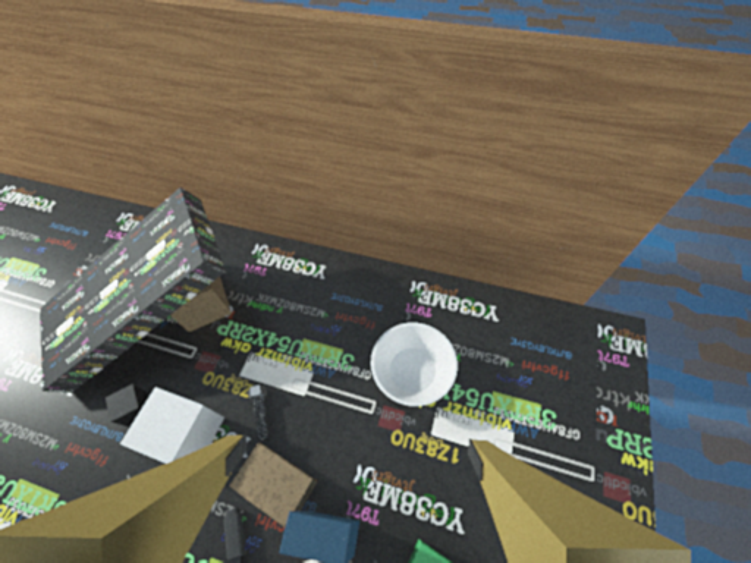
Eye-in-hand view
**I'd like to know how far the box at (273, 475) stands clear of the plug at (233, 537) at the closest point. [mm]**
12

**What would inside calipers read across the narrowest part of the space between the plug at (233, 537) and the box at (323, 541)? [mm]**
46

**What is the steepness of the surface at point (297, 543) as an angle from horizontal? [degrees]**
0

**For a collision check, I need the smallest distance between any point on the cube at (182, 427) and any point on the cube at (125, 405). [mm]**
22

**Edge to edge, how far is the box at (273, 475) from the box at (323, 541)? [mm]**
7

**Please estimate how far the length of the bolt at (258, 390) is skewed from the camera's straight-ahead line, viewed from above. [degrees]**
11

